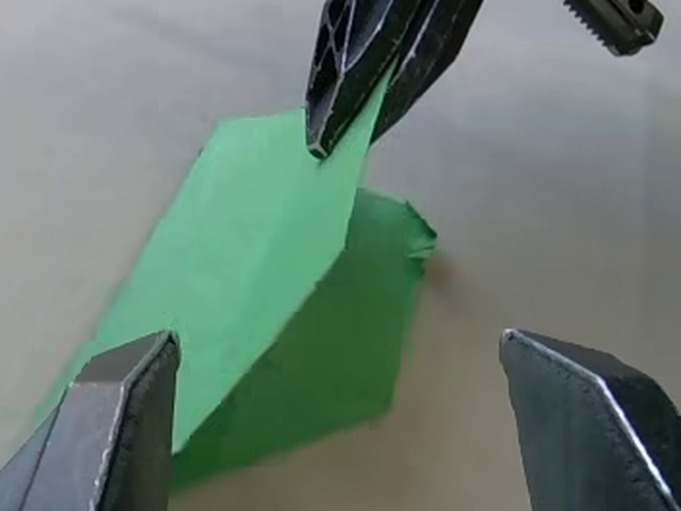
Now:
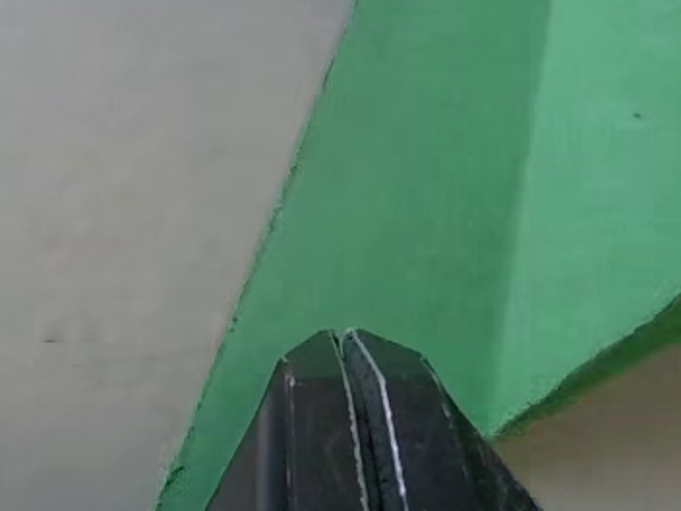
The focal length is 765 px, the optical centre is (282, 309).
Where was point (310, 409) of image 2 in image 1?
on the gripper
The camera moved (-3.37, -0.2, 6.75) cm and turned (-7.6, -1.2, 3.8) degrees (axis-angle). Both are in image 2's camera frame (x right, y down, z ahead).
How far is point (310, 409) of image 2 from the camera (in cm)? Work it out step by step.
Match in image 1: it moves with the camera, so can't triangulate
Estimated depth ≈ 7.5 cm
